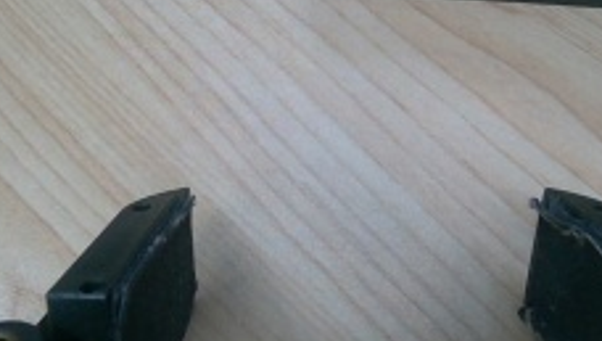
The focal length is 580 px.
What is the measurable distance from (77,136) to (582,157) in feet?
0.359

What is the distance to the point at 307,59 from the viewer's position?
13.8 cm

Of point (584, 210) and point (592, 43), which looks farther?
point (592, 43)

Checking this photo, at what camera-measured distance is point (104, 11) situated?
0.148 meters

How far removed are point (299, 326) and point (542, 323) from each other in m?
0.042

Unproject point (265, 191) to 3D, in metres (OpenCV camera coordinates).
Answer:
(-0.007, 0.004, 0.119)

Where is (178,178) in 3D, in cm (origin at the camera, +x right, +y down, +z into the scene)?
(-2.6, 0.2, 12.1)

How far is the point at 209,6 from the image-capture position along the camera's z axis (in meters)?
0.149

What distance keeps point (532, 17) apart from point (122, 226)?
115 mm

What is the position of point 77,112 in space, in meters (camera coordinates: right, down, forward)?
(-0.050, -0.013, 0.131)

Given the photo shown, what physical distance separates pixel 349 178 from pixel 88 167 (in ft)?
0.182

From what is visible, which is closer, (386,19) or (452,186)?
(452,186)

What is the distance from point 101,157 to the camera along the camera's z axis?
0.124m

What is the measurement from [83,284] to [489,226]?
8.0cm

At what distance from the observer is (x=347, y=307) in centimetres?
10.5

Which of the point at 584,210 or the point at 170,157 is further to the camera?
the point at 170,157

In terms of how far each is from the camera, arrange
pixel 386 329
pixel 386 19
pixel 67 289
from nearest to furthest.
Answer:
pixel 67 289 → pixel 386 329 → pixel 386 19

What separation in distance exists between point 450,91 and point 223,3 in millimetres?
61

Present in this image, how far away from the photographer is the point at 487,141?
0.125 meters

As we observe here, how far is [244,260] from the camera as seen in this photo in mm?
110

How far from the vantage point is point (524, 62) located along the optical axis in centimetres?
13.7

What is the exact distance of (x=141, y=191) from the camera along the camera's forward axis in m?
0.120

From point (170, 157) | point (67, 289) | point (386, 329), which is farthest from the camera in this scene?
point (170, 157)
